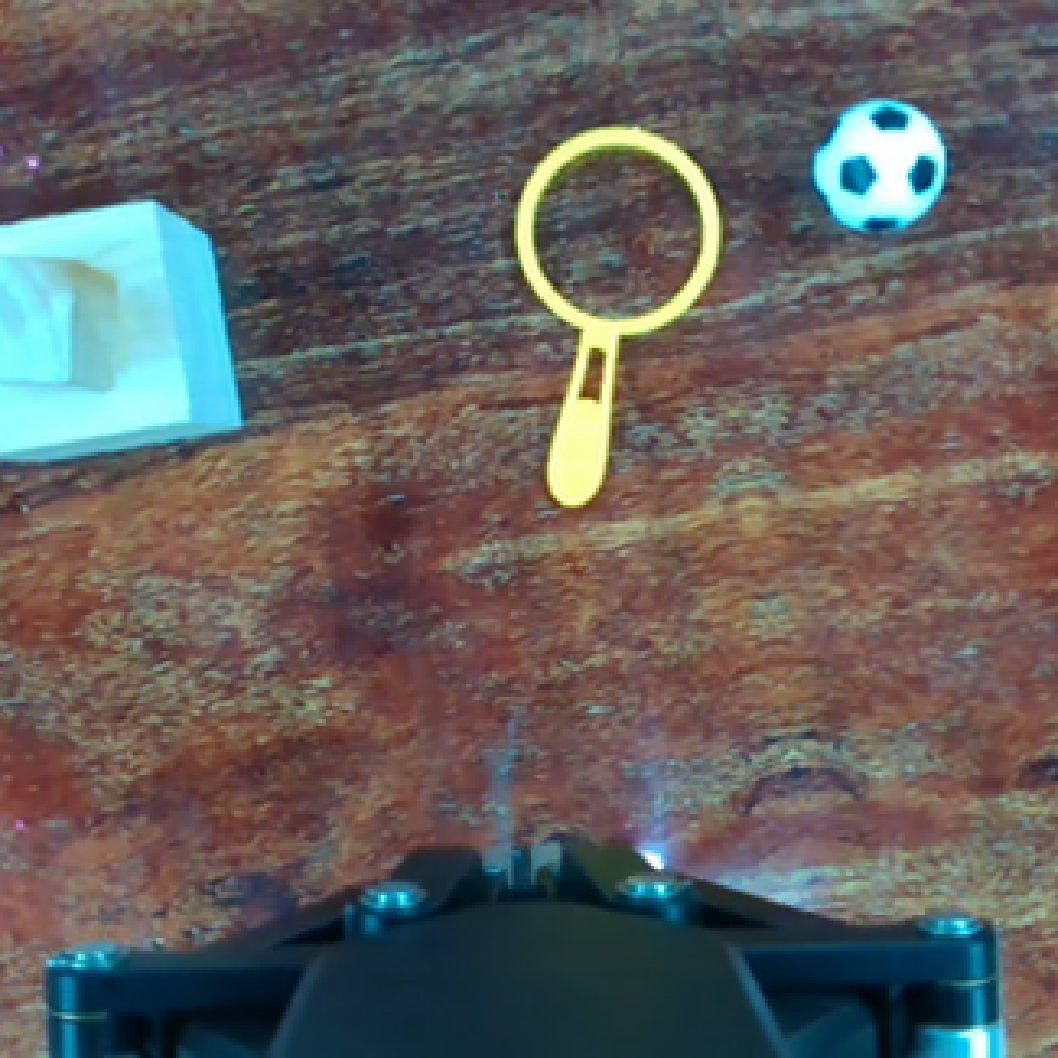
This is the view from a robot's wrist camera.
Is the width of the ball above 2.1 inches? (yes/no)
No.
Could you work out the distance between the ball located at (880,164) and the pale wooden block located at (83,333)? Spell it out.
Eight inches.
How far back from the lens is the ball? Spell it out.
Fifteen inches.
